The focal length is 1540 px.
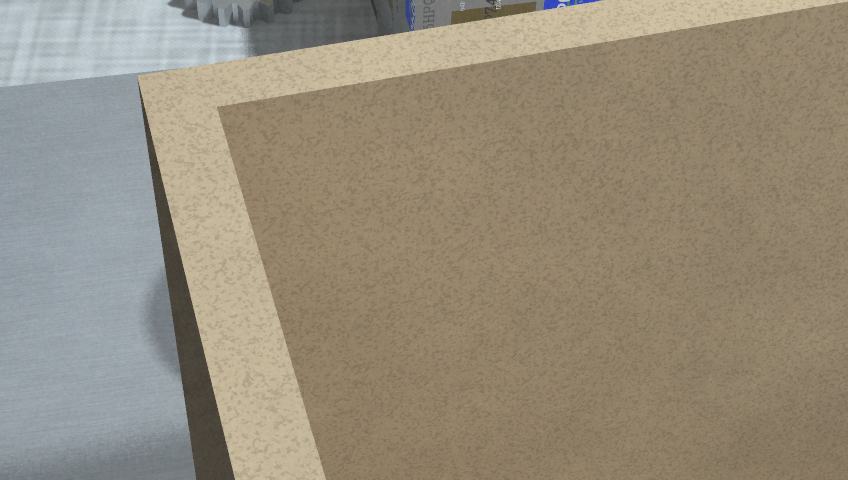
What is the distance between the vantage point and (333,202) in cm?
28.2

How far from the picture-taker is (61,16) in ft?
1.821

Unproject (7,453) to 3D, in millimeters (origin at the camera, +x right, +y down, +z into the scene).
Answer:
(-113, 58, 417)

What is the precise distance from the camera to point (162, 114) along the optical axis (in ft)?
0.844

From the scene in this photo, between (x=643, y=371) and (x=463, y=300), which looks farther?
(x=643, y=371)

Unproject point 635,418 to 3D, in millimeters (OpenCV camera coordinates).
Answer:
(49, 41, 358)

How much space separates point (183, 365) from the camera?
30.0 centimetres

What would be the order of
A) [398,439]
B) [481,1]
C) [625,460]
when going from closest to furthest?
1. [398,439]
2. [625,460]
3. [481,1]

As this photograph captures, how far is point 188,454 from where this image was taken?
0.418 meters

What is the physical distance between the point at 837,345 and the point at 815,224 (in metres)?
0.046

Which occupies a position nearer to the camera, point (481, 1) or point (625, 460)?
point (625, 460)

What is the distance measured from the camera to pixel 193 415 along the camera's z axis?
0.297 metres

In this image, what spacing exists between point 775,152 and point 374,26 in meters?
0.269

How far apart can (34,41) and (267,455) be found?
37.0 cm

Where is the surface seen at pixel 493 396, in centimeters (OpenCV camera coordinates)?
(1.5, 3.4, 33.6)

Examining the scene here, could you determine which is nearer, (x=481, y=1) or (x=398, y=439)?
(x=398, y=439)

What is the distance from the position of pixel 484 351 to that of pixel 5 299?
0.190 meters

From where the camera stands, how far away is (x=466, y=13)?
47.8 cm

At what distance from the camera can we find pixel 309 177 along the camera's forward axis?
10.86 inches

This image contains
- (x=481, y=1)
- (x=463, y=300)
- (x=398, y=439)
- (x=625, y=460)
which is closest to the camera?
(x=463, y=300)

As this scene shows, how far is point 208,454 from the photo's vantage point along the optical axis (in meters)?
0.267

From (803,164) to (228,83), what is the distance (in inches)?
4.74

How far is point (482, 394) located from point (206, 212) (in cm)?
11.1
